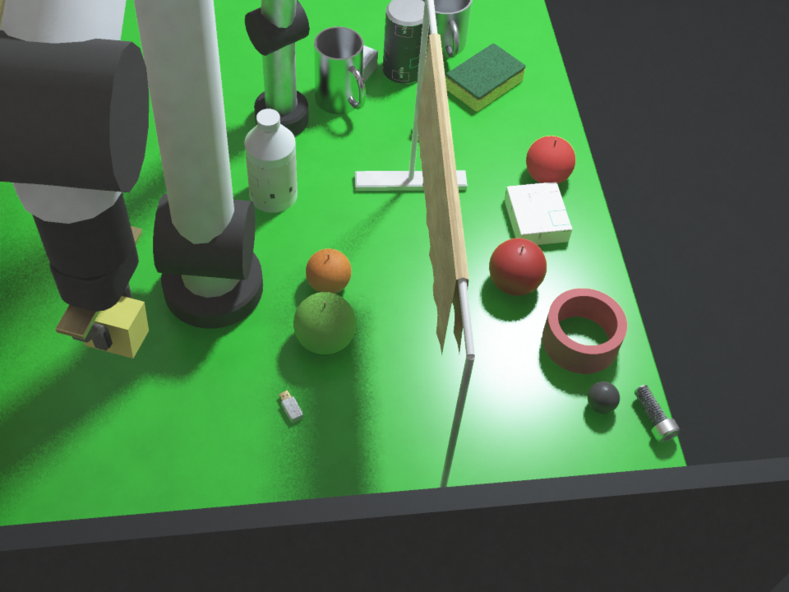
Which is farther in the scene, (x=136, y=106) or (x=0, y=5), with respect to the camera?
(x=0, y=5)

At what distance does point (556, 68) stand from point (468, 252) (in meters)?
0.408

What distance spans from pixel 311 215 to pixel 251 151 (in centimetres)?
13.5

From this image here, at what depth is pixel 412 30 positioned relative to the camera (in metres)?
1.520

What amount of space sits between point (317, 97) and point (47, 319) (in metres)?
0.521

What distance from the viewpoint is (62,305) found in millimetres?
1341

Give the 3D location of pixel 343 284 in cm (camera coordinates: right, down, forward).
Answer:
(-6.6, -1.5, 134.6)

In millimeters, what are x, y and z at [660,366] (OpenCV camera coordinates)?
(532, 141, 2073)

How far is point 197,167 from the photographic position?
113.0cm

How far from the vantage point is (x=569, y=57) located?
8.491 feet

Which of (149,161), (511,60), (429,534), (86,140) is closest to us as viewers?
(86,140)

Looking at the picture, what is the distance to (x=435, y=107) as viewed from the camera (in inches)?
44.06

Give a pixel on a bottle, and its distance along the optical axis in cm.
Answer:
(271, 164), 136.8 cm

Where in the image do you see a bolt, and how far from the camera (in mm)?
(657, 416), 1267 mm

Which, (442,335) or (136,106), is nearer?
(136,106)

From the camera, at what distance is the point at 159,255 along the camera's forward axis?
1238mm

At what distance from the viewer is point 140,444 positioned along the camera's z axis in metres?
1.233

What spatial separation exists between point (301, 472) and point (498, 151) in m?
0.590

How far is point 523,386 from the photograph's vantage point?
4.286 ft
